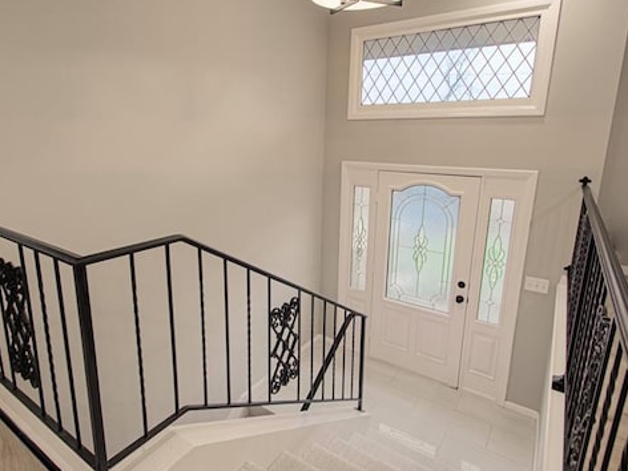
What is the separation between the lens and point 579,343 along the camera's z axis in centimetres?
169

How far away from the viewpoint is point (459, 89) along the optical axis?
370 cm

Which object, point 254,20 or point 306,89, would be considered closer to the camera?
point 254,20

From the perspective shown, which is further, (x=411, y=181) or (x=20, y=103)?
(x=411, y=181)

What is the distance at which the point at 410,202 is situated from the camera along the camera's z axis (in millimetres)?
4164

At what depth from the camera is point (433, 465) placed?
3308mm

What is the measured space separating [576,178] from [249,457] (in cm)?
322

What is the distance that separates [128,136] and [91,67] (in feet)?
1.37

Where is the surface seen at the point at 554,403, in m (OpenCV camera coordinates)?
(1.16, 0.82, 1.96)

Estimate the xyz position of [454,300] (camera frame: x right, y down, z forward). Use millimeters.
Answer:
(1422, 655, 4086)

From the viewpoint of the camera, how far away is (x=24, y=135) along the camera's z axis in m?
1.96

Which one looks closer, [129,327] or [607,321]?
[607,321]

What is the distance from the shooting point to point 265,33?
338 cm

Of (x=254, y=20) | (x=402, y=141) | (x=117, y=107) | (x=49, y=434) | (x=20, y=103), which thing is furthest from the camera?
(x=402, y=141)

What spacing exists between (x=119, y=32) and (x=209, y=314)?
6.84 ft

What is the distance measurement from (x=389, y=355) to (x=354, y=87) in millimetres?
3015

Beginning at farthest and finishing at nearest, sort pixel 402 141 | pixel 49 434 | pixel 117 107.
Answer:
pixel 402 141 → pixel 117 107 → pixel 49 434

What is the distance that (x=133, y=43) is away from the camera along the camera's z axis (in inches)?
94.0

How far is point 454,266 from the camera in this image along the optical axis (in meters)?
4.04

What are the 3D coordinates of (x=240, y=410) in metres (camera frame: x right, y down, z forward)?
(-0.72, 1.69, 3.85)

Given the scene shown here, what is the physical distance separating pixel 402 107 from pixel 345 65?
0.79 meters

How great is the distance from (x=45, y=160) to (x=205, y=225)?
1212 mm

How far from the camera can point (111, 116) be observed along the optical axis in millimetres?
2325
